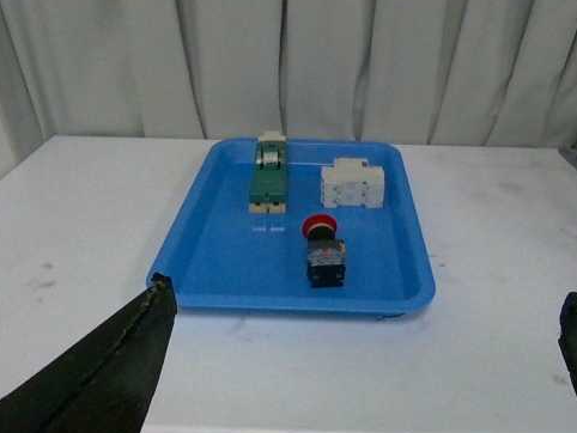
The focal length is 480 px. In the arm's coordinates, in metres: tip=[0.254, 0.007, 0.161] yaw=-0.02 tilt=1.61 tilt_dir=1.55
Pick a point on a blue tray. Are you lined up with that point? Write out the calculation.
Blue tray: at (230, 257)
Where the gripper would land, going straight down: below the picture
Offset right in the picture ~ -0.096 m
Offset up in the picture ~ 0.335 m
Picture right, in the arm's axes = (cos(yaw), sin(yaw)) = (cos(-0.02), sin(-0.02)) = (1.000, -0.020)
Picture up, in the arm's axes = (-sin(yaw), cos(yaw)) = (0.020, 1.000)
Move = offset right * picture right + offset up * picture up = -0.096 * (1.000, -0.020) + 0.335 * (0.020, 1.000) = (-0.089, 0.337) m
Target = tip + move = (0.254, 0.007) + (-0.089, 0.337) = (0.165, 0.344) m
Length of the move = sqrt((-0.089)**2 + 0.337**2) = 0.349 m
Lined up (within 0.02 m)? 0.349 >= 0.02, so no
